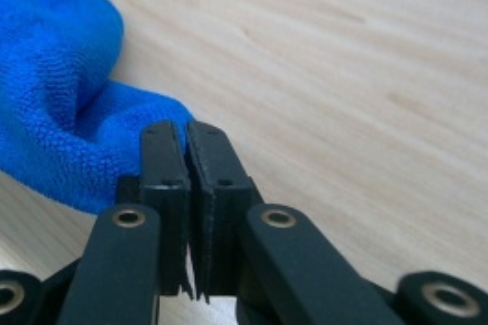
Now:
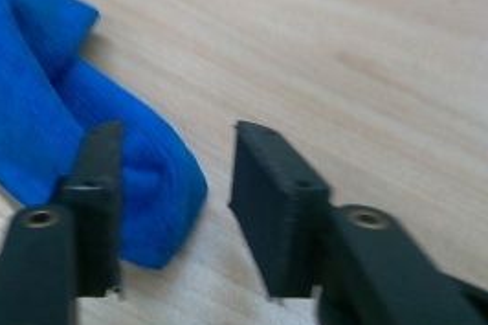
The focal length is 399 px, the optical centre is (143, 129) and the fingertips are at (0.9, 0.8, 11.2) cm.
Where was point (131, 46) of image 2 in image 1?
[219, 76]
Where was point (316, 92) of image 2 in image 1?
[372, 122]
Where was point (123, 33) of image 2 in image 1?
[212, 66]
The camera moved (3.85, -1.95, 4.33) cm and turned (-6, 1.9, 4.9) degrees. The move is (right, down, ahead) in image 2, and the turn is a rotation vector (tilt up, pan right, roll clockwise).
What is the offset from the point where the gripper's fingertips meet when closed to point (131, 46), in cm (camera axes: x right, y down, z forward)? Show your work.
In image 1: (219, 76)
Lens distortion: small
Corrected for the turn = (219, 76) rotated by (6, -1.9, -4.9) degrees = (200, 27)
Parallax in x = 200 - 131 = 69 px
Pixels from centre = 200 - 143 = 57 px
Depth = (focal length * move right - pixels from centre * move ahead) / parallax = (399 * 3.85 - 57 * 4.33) / 69 = (1536.15 - 246.81) / 69 = 1289.34 / 69 = 18.7 cm
Right of the camera = (x - centre x) * depth / focal length = (131 - 143) * 18.7 / 399 = -0.6 cm
Down from the camera = (y - centre y) * depth / focal length = (46 - 129) * 18.7 / 399 = -3.9 cm
Offset = (right, down, depth) - fingertips = (-0.6, -3.9, 18.7) - (0.9, 0.8, 11.2) = (-1.5, -4.7, 7.5) cm
Between the fingers? no
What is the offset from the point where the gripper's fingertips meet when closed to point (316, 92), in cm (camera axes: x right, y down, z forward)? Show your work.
In image 1: (372, 122)
Lens distortion: small
Corrected for the turn = (372, 122) rotated by (6, -1.9, -4.9) degrees = (354, 62)
Parallax in x = 354 - 316 = 38 px
Pixels from centre = 354 - 143 = 211 px
Depth = (focal length * move right - pixels from centre * move ahead) / parallax = (399 * 3.85 - 211 * 4.33) / 38 = (1536.15 - 913.63) / 38 = 622.52 / 38 = 16.4 cm
Right of the camera = (x - centre x) * depth / focal length = (316 - 143) * 16.4 / 399 = 7.1 cm
Down from the camera = (y - centre y) * depth / focal length = (92 - 129) * 16.4 / 399 = -1.5 cm
Offset = (right, down, depth) - fingertips = (7.1, -1.5, 16.4) - (0.9, 0.8, 11.2) = (6.2, -2.3, 5.2) cm
Between the fingers? no
